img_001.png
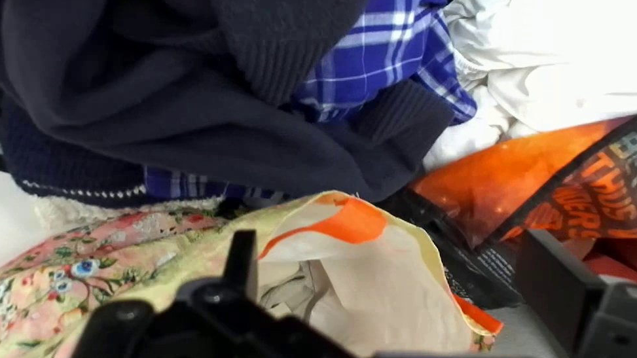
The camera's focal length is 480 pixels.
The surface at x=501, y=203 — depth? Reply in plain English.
Roughly 48.4 centimeters from the viewpoint.
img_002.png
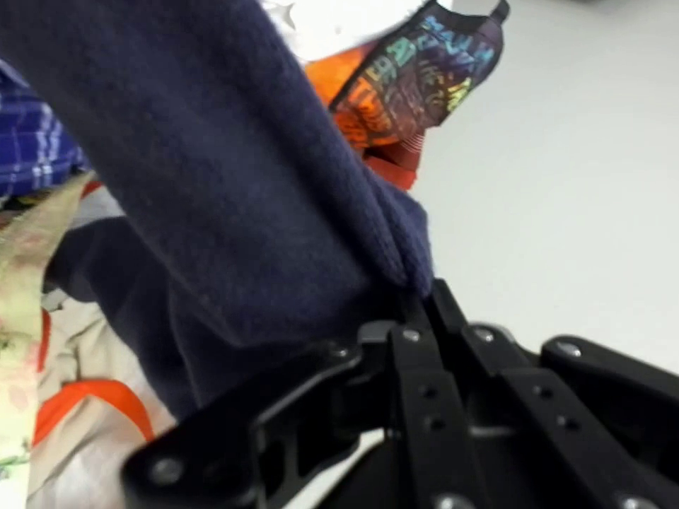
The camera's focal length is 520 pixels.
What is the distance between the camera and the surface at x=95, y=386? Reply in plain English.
About 64.1 centimeters from the camera.
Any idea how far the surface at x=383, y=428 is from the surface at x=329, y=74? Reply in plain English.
Around 51.3 centimeters, point to point.
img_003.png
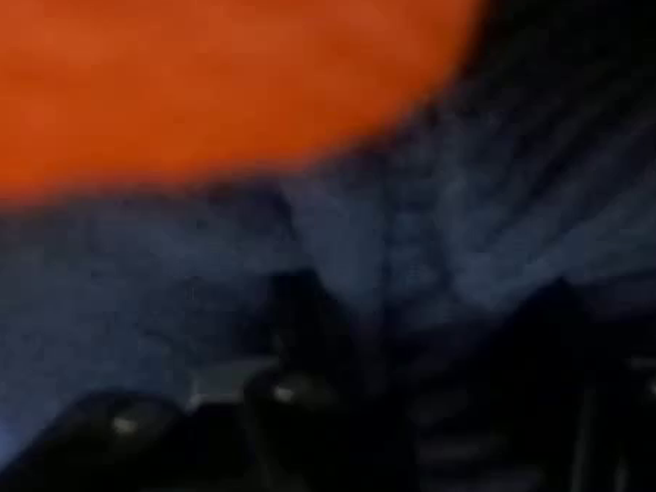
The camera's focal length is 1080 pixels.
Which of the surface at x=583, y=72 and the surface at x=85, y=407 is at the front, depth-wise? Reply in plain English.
The surface at x=85, y=407, by the look of it.
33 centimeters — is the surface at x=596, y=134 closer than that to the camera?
yep
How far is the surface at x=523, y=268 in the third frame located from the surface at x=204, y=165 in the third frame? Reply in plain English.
Around 4.8 centimeters.
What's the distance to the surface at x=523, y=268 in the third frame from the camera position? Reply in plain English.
The surface at x=523, y=268 in the third frame sits about 15.5 centimeters away.
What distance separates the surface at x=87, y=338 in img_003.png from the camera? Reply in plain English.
Roughly 16.2 centimeters.
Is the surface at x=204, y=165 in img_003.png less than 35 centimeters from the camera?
yep
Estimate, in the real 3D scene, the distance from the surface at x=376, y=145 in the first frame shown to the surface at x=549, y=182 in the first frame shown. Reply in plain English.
Roughly 16.9 centimeters.
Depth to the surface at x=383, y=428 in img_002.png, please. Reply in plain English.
Estimated at 12.3 centimeters.
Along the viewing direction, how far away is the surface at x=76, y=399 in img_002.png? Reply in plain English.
Its depth is about 62.7 centimeters.
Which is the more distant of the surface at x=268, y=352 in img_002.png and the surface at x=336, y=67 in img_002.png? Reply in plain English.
the surface at x=336, y=67 in img_002.png
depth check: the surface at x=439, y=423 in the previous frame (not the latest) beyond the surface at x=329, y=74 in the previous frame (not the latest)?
nope
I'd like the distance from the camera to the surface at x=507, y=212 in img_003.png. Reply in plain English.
15.4 centimeters or so.
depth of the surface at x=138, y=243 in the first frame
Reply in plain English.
Roughly 45.9 centimeters.
